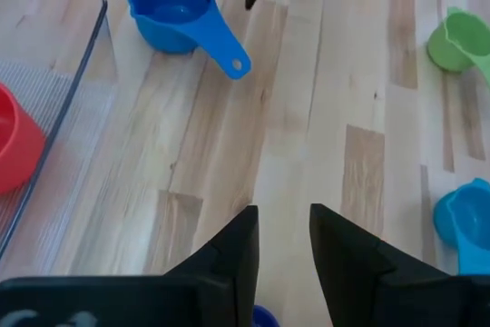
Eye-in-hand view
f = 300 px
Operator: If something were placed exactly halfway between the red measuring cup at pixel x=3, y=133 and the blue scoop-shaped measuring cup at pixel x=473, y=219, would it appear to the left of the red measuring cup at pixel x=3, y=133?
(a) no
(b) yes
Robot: a
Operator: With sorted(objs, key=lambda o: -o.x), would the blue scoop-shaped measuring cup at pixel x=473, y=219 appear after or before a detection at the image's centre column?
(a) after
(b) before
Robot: b
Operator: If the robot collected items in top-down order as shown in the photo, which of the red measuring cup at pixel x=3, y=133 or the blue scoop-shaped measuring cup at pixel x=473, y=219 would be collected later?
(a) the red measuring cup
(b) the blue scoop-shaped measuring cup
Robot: b
